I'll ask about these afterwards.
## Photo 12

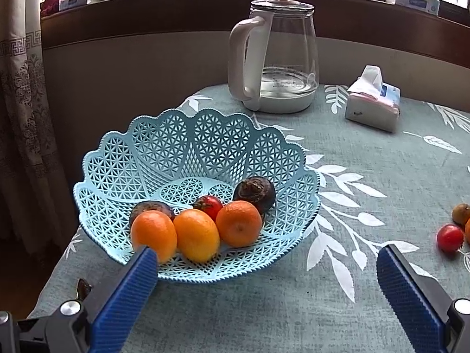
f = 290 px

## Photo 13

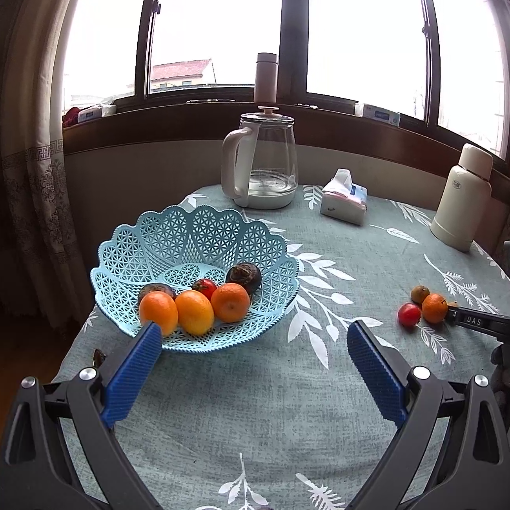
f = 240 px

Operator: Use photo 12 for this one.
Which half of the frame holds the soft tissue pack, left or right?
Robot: right
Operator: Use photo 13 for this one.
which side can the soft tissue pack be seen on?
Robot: right
